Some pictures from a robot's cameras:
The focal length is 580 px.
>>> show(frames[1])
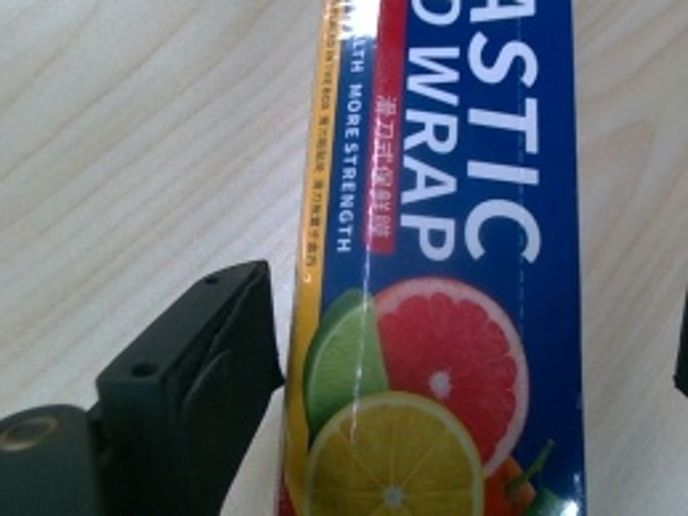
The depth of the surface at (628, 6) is 17 cm.
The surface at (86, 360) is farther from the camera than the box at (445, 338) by 6 cm.
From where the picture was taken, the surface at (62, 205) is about 16 cm away.
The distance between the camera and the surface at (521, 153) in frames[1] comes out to 10 cm.
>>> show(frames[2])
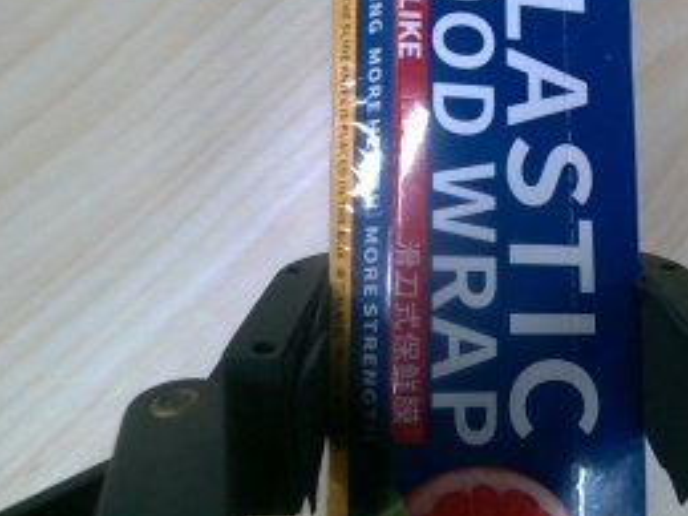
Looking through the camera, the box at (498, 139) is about 9 cm away.
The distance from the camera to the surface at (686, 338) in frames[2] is 7 cm.
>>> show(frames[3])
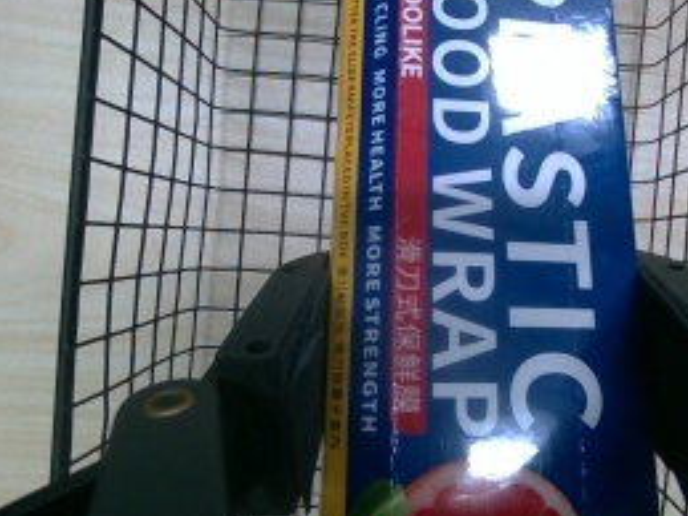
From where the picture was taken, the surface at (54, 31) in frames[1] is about 17 cm away.
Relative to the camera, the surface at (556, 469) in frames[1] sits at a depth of 9 cm.
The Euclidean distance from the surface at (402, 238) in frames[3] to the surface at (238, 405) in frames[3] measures 3 cm.
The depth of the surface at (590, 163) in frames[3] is 8 cm.
